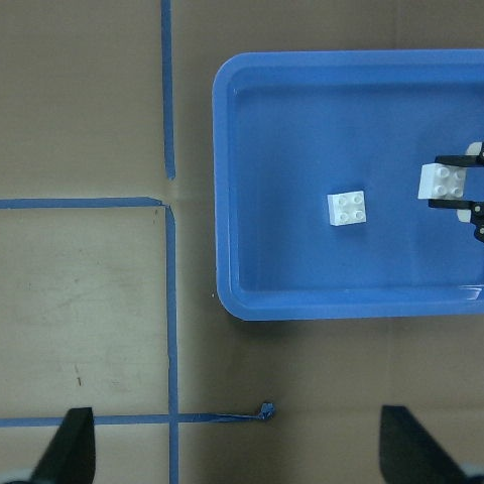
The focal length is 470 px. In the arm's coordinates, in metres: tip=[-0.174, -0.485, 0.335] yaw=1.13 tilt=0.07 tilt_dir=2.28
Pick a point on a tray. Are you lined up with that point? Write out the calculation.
Tray: at (314, 125)
Going straight down, the gripper lands at: (208, 282)
Error right in the picture ≈ 0.115 m
Error up in the picture ≈ 0.164 m
Picture right, in the arm's axes = (cos(yaw), sin(yaw)) = (cos(1.13), sin(1.13)) = (0.427, 0.904)
Picture up, in the arm's axes = (-sin(yaw), cos(yaw)) = (-0.904, 0.427)
Move = error right × picture right + error up × picture up = 0.115 × (0.427, 0.904) + 0.164 × (-0.904, 0.427) = (-0.099, 0.174) m
Target = tip + move = (-0.174, -0.485) + (-0.099, 0.174) = (-0.273, -0.311) m
Distance to move = √((-0.099)² + 0.174²) = 0.200 m
Lined up (within 0.02 m)? 0.200 ≥ 0.02, so no
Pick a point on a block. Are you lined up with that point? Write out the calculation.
Block: at (347, 209)
Going straight down, the gripper lands at: (208, 282)
Error right in the picture ≈ 0.144 m
Error up in the picture ≈ 0.075 m
Picture right, in the arm's axes = (cos(yaw), sin(yaw)) = (cos(1.13), sin(1.13)) = (0.427, 0.904)
Picture up, in the arm's axes = (-sin(yaw), cos(yaw)) = (-0.904, 0.427)
Move = error right × picture right + error up × picture up = 0.144 × (0.427, 0.904) + 0.075 × (-0.904, 0.427) = (-0.006, 0.162) m
Target = tip + move = (-0.174, -0.485) + (-0.006, 0.162) = (-0.180, -0.323) m
Distance to move = √((-0.006)² + 0.162²) = 0.162 m
Lined up (within 0.02 m)? 0.162 ≥ 0.02, so no
